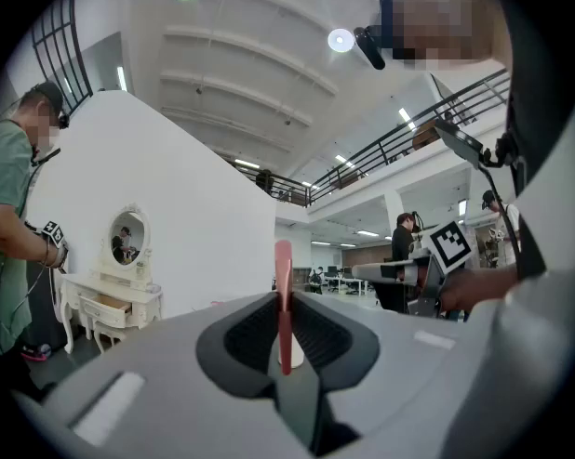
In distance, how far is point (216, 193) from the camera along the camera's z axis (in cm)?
158.0

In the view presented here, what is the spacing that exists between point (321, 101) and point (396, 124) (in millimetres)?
2955

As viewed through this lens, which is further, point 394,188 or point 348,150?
point 348,150

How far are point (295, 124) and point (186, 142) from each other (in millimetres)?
4742

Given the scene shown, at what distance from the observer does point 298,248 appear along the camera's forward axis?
538.2 cm

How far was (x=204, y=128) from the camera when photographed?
4.59 m

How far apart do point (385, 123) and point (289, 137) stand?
3.89 metres

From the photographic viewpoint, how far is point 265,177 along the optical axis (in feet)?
12.56

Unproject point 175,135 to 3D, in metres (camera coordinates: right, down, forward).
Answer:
(-1.526, -1.287, 1.388)

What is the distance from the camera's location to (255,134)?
496.0cm

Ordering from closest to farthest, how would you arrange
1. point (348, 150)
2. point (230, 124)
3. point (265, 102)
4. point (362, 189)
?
point (362, 189) → point (265, 102) → point (230, 124) → point (348, 150)

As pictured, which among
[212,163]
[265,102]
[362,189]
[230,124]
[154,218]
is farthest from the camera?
[230,124]

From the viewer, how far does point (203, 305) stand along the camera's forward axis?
1.25 meters

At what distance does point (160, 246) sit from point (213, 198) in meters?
0.80

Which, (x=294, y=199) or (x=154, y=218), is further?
(x=294, y=199)

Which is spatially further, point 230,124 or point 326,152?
point 326,152

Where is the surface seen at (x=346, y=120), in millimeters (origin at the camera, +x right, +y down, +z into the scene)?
(1751, -3224, 3349)

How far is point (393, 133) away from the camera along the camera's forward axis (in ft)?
7.34

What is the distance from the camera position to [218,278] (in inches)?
55.19

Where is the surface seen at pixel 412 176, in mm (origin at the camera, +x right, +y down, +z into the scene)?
(2007, -851, 1739)

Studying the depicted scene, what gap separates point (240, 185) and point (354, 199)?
89.02 inches

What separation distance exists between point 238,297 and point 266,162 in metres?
6.83

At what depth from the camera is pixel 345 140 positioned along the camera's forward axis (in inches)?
205.90
